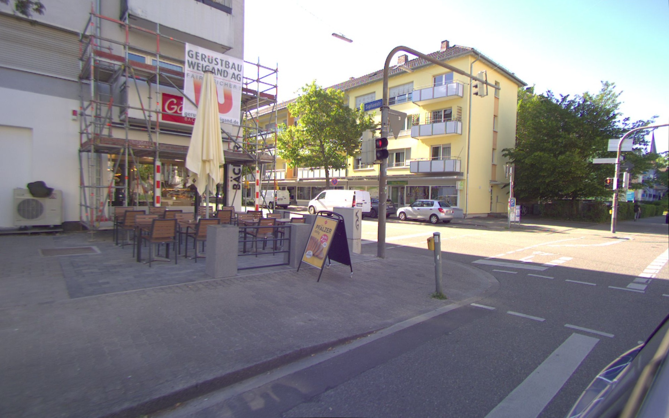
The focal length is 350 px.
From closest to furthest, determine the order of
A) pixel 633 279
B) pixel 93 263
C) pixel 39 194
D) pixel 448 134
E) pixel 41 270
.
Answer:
pixel 41 270, pixel 93 263, pixel 633 279, pixel 39 194, pixel 448 134

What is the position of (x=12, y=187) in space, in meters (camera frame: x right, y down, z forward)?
(-8.71, -0.46, 9.47)

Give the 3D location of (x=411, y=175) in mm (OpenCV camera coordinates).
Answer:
(7015, -2492, 29863)

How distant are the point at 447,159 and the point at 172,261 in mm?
23153

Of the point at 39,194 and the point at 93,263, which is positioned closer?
the point at 93,263

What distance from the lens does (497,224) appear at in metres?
21.1

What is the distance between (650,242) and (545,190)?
1484 cm

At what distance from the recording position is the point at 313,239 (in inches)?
255

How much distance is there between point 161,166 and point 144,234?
10.3 feet

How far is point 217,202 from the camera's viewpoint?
15.4m

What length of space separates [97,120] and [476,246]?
12.3 meters

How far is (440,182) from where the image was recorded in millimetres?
27830

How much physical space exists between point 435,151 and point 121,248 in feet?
90.1

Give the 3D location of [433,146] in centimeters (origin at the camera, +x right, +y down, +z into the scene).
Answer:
(857, -461, 2856)

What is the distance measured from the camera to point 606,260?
28.8 ft

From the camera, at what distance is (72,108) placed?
1006cm

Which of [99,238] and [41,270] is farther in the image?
[99,238]

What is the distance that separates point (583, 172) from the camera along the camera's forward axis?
90.9 feet

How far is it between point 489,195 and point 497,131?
5411 mm

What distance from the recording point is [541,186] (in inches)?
1167

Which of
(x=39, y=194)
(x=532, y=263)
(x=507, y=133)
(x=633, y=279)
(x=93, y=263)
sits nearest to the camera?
(x=93, y=263)

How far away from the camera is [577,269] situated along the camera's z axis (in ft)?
25.2

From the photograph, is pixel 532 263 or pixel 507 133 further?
pixel 507 133
